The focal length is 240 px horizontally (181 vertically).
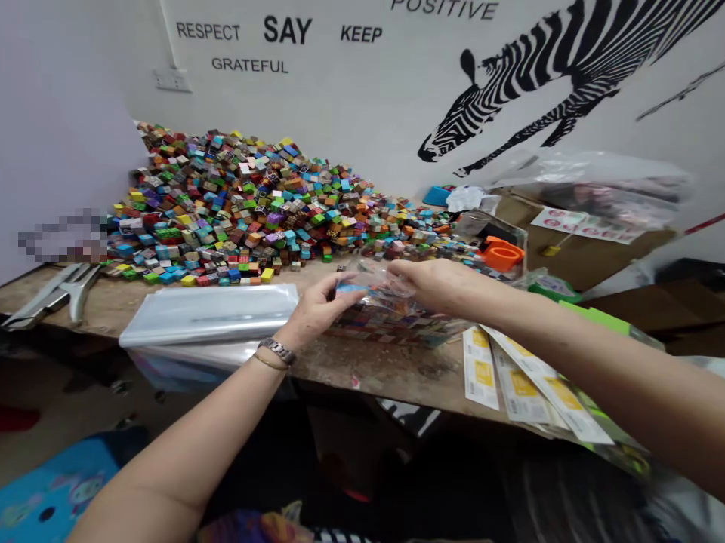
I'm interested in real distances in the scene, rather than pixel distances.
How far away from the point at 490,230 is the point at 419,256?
501 millimetres

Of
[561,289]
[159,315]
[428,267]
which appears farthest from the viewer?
[561,289]

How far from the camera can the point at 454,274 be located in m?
0.255

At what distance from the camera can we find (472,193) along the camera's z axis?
47.33 inches

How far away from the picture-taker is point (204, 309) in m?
0.372

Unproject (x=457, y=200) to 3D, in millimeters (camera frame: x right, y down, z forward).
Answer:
(424, -437, 1222)

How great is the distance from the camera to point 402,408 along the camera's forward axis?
82.9cm

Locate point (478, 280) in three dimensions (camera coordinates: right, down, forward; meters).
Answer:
(0.103, 0.011, 0.246)

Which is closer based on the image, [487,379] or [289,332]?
[289,332]

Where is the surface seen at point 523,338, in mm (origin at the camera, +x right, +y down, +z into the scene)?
(122, 70, 218)

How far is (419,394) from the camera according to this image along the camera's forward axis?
37.0 cm

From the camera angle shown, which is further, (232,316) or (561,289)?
(561,289)

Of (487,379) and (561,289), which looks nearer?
(487,379)

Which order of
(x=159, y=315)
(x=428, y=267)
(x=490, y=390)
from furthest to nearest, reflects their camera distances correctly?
(x=490, y=390)
(x=159, y=315)
(x=428, y=267)

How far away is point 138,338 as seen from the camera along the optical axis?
29.4 cm

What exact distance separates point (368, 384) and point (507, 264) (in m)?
0.650

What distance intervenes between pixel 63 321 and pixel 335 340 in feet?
1.485

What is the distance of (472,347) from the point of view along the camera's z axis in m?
0.487

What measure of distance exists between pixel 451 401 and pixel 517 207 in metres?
1.044

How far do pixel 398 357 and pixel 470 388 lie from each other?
0.377 ft

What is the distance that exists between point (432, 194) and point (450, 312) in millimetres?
1209

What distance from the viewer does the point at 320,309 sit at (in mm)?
287

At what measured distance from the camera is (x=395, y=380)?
14.94 inches
